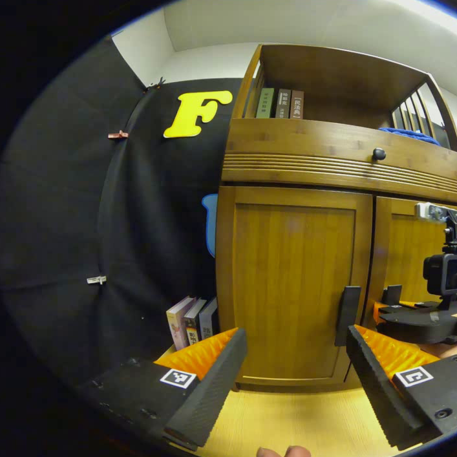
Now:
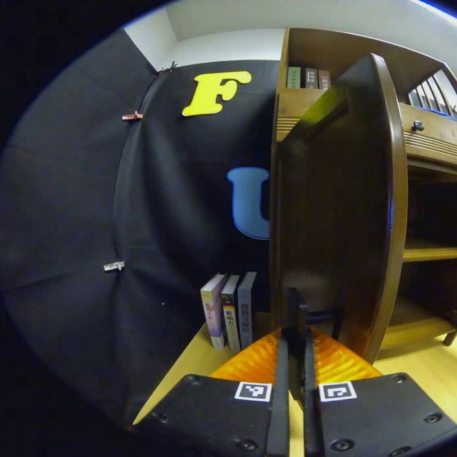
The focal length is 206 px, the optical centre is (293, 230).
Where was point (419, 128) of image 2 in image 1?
[380, 157]
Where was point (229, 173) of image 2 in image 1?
[203, 199]
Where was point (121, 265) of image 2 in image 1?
[102, 279]
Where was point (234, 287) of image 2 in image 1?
[198, 311]
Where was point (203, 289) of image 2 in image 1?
[169, 311]
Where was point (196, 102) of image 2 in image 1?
[177, 123]
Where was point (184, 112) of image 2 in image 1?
[165, 134]
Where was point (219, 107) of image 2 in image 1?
[198, 130]
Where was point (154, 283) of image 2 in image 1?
[133, 299]
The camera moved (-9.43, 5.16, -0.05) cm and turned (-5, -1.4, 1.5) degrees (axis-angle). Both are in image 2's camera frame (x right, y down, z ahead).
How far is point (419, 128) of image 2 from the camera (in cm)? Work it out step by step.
Match in image 1: (380, 157)
Lens distortion: too large to triangulate
Estimated depth ~ 31.9 cm
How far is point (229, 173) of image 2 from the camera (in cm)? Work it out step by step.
Match in image 1: (203, 199)
Lens distortion: too large to triangulate
Estimated depth ~ 76.3 cm
